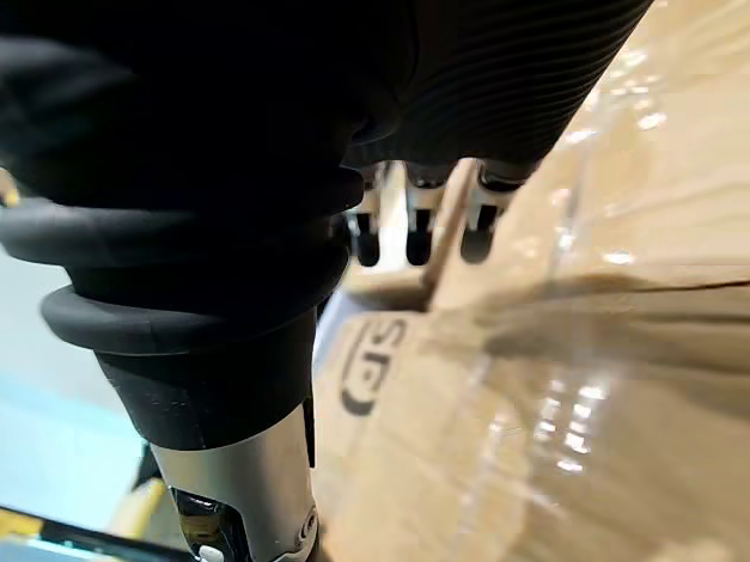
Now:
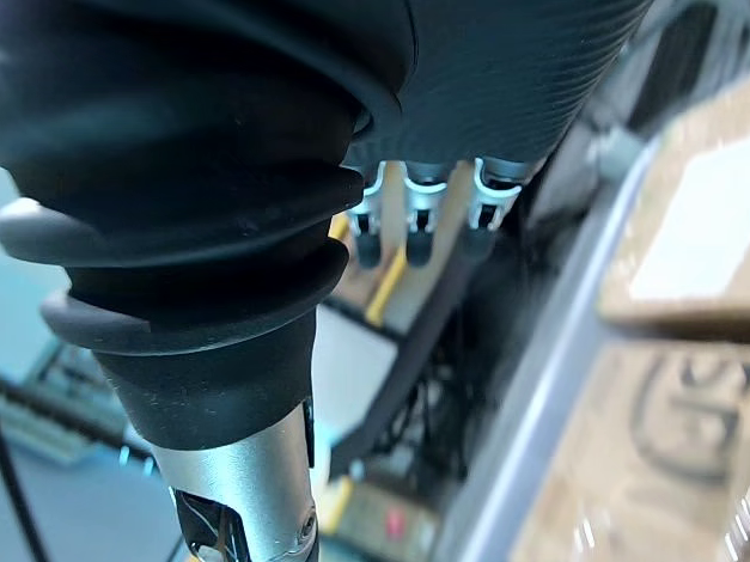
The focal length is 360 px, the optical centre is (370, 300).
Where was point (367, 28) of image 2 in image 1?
on the gripper
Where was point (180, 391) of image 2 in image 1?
on the gripper
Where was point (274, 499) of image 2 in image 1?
on the gripper
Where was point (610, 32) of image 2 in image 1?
on the gripper
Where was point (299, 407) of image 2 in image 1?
on the gripper
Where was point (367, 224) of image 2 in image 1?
on the gripper
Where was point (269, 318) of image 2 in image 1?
on the gripper
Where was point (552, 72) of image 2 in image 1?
on the gripper
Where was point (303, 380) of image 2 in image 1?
on the gripper
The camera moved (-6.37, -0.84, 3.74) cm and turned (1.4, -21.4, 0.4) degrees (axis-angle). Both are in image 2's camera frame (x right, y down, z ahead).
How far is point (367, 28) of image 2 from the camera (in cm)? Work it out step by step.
Match in image 1: it moves with the camera, so can't triangulate
Depth ≈ 5.2 cm
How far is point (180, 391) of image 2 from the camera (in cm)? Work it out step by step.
Match in image 1: it moves with the camera, so can't triangulate
Depth ≈ 6.6 cm
